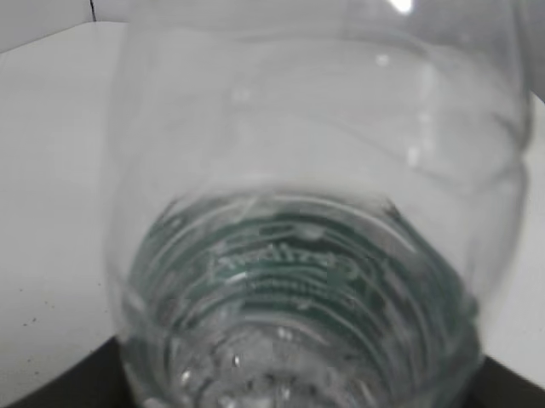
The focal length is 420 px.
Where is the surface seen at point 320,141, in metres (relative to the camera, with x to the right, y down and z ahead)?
(0.037, -0.038, 0.323)

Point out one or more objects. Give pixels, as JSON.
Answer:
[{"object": "cestbon bottle", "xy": [315, 212]}]

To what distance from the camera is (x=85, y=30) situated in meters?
0.580

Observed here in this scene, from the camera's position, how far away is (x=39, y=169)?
0.901ft

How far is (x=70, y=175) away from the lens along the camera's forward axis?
27.0cm

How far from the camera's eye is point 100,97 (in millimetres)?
382

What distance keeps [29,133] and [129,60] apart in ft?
0.590

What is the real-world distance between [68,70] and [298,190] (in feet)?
1.022

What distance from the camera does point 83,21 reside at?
0.610 meters

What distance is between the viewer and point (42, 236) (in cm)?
21.9

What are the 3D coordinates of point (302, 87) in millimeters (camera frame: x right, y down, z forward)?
(29, -98, 402)

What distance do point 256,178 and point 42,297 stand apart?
0.139 metres

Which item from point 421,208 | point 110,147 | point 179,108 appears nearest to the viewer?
point 421,208

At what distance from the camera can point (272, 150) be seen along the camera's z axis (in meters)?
0.310

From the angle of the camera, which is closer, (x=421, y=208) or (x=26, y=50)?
(x=421, y=208)

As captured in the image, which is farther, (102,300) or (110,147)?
(110,147)

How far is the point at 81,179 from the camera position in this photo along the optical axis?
0.873 feet

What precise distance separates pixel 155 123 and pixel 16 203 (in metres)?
0.122
